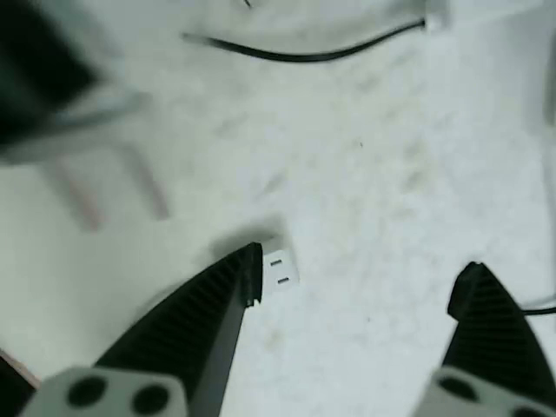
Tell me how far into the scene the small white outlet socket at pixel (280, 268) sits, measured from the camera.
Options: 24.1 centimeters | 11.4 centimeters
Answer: 24.1 centimeters
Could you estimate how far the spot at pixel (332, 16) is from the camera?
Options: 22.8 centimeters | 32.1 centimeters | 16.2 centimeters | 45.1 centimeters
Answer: 22.8 centimeters
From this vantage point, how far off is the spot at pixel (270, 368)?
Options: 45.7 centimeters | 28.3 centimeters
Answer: 28.3 centimeters
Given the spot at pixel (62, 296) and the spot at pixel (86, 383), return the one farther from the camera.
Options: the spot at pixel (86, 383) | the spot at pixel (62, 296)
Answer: the spot at pixel (62, 296)
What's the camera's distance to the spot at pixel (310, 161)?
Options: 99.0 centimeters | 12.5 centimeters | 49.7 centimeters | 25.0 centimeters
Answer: 25.0 centimeters
